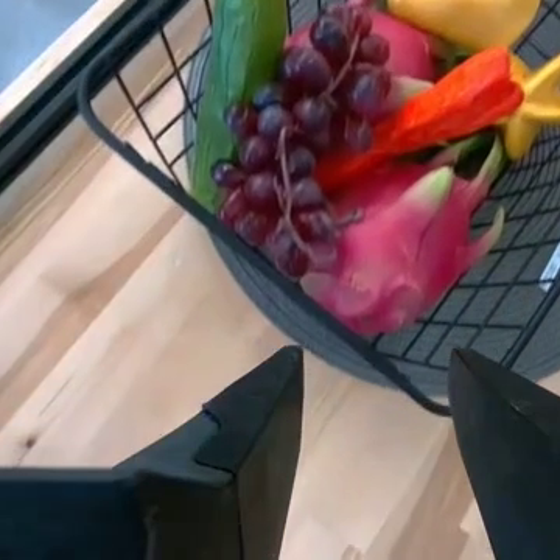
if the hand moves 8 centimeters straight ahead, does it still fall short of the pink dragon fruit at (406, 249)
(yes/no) yes
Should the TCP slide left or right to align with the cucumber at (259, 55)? left
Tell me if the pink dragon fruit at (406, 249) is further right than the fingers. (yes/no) yes
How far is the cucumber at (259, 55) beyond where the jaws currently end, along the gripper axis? 17.1 centimeters
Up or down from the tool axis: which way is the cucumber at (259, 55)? up
